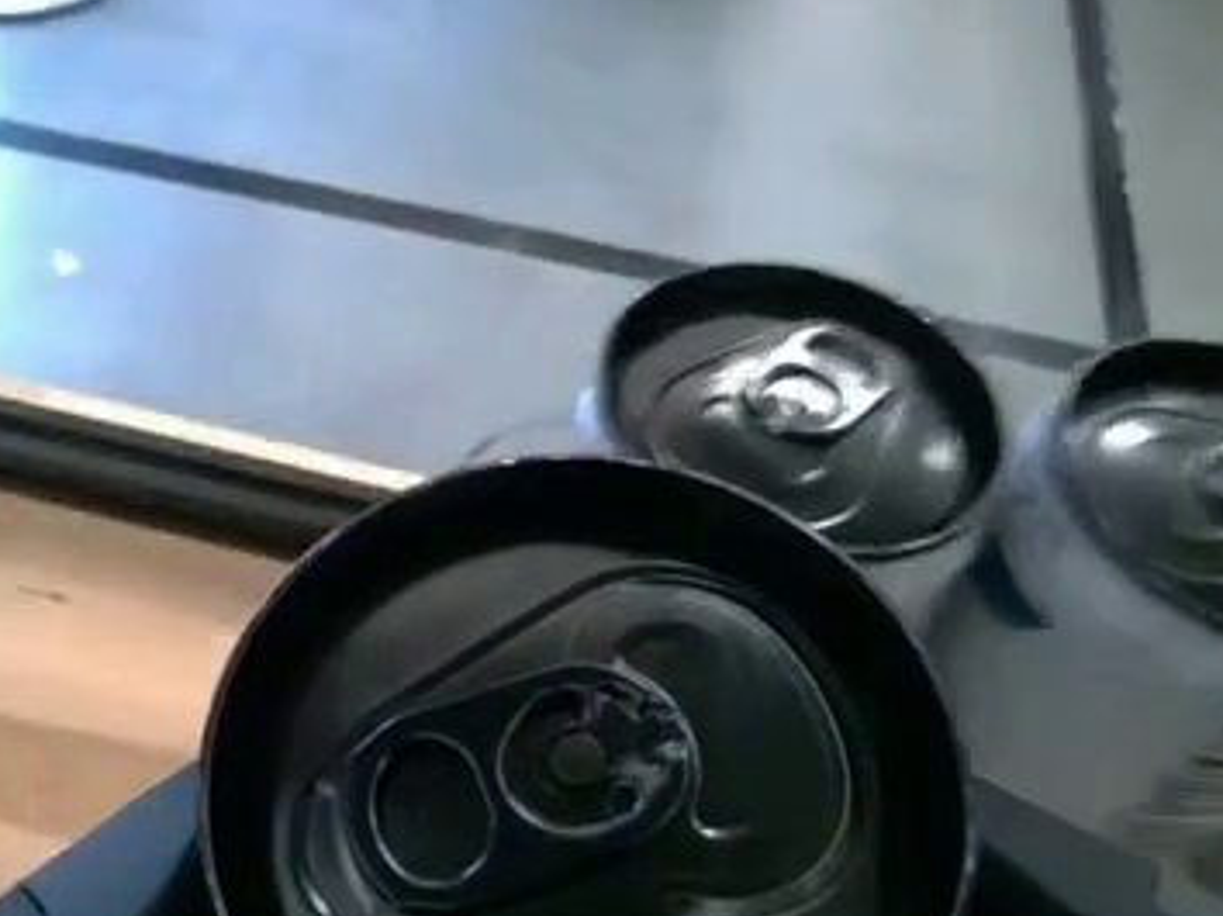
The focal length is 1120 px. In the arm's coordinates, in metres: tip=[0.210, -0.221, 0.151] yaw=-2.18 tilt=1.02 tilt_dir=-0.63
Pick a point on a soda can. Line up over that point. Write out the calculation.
Soda can: pixel (578, 814)
Going straight down, the gripper lands at: (561, 783)
Offset right in the image ≈ -0.002 m
Offset up in the image ≈ -0.015 m
Image right, in the arm's axes = (cos(yaw), sin(yaw)) = (cos(-2.18), sin(-2.18)) = (-0.572, -0.820)
Image up, in the arm's axes = (-sin(yaw), cos(yaw)) = (0.820, -0.572)
Move = offset right · image right + offset up · image up = -0.002 · (-0.572, -0.820) + (-0.015) · (0.820, -0.572) = (-0.011, 0.010) m
Goal = tip + move = (0.210, -0.221) + (-0.011, 0.010) = (0.199, -0.211) m
Length of the move = √((-0.011)² + 0.010²) = 0.015 m
Lined up to begin with (within 0.02 m)? 0.015 < 0.02, so yes
